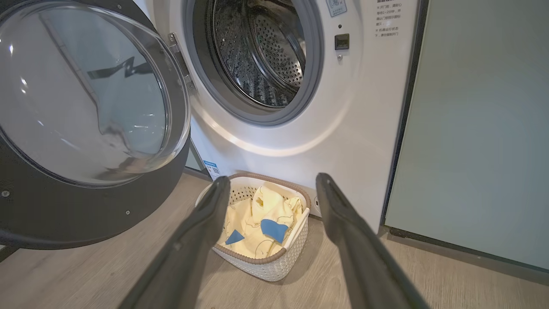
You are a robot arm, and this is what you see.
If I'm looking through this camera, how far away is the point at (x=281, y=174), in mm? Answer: 577
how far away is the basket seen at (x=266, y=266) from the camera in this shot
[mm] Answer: 415
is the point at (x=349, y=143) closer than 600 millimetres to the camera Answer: yes
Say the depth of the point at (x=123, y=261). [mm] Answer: 661
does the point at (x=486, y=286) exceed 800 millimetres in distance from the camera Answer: no
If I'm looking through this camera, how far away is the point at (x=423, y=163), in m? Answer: 0.354
